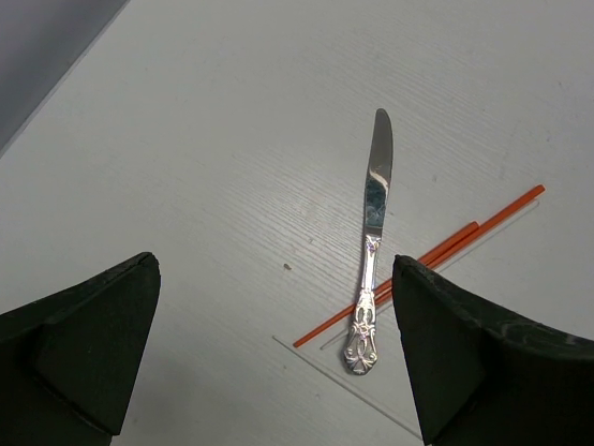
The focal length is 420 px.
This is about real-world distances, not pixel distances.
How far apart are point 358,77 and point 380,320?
0.713 ft

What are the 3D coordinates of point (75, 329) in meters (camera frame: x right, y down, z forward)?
(-0.049, 0.024, 0.092)

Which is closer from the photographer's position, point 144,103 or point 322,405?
point 322,405

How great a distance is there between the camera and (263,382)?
0.333 metres

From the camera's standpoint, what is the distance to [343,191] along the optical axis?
366 mm

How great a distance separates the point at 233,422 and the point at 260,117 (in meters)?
0.253

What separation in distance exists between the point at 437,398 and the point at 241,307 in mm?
252

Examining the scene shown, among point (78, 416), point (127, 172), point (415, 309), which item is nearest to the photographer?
point (78, 416)

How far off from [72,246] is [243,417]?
0.194 m

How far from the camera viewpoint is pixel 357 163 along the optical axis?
0.372 metres

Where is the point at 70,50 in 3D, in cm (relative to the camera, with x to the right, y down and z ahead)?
(-20.4, -15.5, 36.9)

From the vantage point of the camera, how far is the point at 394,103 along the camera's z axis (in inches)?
15.16

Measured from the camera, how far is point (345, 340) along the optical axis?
34.4 centimetres

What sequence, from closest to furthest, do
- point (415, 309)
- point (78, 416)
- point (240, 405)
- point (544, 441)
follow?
point (544, 441)
point (78, 416)
point (415, 309)
point (240, 405)

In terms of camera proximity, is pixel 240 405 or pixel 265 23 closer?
pixel 240 405

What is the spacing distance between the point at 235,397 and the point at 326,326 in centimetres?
9.0

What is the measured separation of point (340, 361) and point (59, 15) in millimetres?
380

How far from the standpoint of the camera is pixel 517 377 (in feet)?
0.221

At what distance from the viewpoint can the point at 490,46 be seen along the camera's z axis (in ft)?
1.329

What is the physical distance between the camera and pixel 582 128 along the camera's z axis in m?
0.399

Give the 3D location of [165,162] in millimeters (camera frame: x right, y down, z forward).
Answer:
(-112, -52, 356)

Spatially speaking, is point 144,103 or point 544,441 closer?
point 544,441

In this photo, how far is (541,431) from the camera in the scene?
0.064 m
